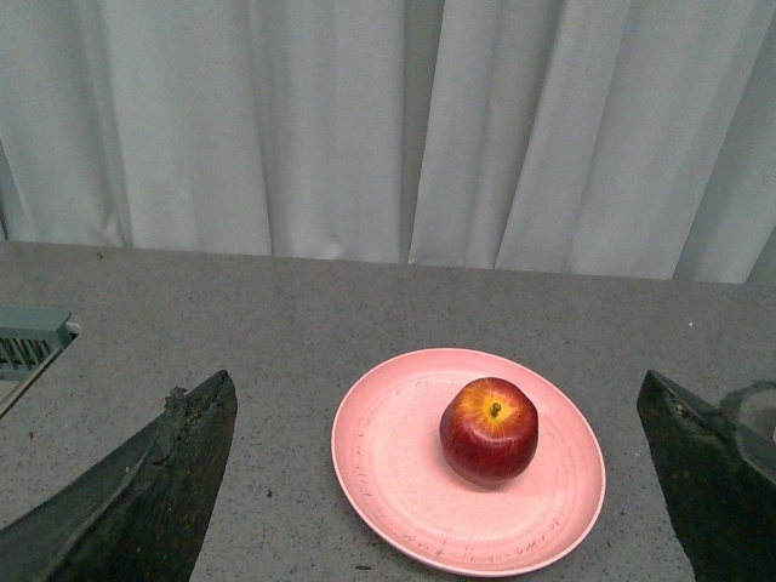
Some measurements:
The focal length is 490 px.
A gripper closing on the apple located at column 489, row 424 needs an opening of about 8.0 centimetres.
